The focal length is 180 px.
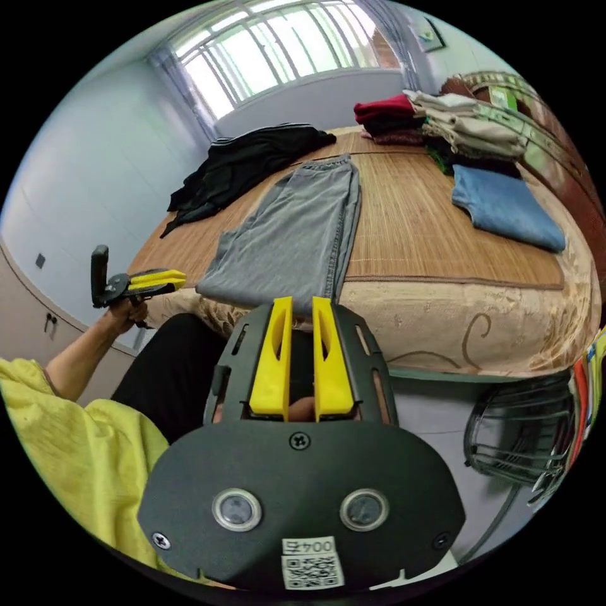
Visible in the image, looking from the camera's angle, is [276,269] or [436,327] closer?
[436,327]

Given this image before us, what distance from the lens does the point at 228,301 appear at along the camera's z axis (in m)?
0.345

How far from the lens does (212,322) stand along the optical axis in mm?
411

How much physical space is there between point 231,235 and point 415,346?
497 millimetres

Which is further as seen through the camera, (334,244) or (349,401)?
(334,244)

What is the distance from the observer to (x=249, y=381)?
6.8 cm

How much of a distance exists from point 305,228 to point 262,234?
0.111 meters

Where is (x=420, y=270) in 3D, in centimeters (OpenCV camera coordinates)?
(19.3, -6.1, 24.5)

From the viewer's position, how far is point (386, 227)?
316 mm

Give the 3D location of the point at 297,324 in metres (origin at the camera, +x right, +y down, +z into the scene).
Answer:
(-0.007, 0.028, 0.300)

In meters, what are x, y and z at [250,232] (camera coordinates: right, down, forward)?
(-0.134, -0.196, 0.423)

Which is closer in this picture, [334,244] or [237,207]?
[334,244]

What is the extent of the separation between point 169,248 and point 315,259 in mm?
811

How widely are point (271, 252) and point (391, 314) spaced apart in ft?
0.884

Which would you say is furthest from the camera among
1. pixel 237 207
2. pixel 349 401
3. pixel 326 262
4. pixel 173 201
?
pixel 173 201

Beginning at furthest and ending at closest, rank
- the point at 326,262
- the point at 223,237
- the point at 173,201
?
1. the point at 173,201
2. the point at 223,237
3. the point at 326,262

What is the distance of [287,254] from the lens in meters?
0.349

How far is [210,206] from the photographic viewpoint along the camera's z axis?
0.679 meters

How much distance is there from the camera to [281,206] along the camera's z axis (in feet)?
1.485

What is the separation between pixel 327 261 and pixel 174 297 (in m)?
0.460

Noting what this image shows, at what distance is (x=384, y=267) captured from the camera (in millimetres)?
269

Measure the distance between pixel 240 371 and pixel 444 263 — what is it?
0.333m

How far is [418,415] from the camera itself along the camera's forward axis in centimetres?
55.8
